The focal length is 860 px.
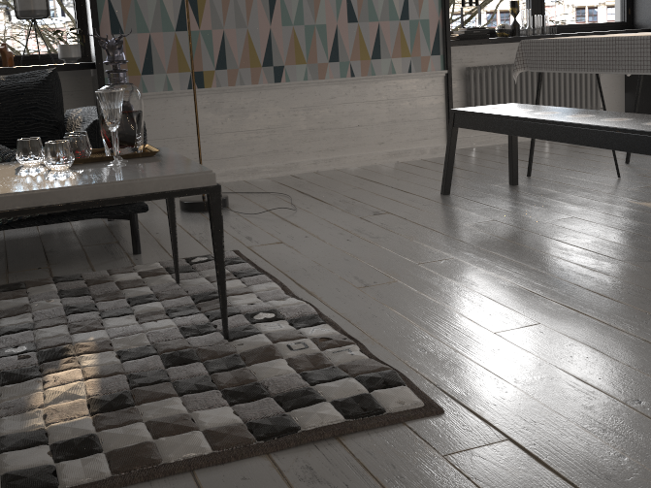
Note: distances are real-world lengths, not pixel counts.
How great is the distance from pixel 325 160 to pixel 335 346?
3.38 metres

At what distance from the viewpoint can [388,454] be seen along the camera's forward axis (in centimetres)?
180

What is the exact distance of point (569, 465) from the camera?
5.55 ft

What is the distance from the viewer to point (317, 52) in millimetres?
5475

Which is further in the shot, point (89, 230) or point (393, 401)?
point (89, 230)

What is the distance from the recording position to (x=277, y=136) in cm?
549

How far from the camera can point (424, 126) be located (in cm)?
585

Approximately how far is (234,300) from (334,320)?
1.27ft

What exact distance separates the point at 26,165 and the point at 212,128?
2668 mm

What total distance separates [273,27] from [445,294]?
303 centimetres

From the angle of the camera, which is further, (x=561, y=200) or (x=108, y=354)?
(x=561, y=200)

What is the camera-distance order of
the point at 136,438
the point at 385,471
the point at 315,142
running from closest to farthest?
the point at 385,471, the point at 136,438, the point at 315,142

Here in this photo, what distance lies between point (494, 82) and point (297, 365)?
4424 millimetres

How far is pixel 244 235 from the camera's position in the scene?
389 cm

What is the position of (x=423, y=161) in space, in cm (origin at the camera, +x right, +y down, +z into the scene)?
(66, -56, 576)

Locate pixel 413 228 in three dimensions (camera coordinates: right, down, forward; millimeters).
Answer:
(393, -70, 3805)

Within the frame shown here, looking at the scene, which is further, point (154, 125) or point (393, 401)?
point (154, 125)

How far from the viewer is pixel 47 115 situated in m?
3.94

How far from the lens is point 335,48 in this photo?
18.1ft

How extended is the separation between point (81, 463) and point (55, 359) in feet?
2.19

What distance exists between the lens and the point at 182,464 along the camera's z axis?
5.87 ft

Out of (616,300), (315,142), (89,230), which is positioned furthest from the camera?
(315,142)

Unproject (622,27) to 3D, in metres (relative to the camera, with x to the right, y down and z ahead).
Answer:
(2.31, -1.68, 6.52)
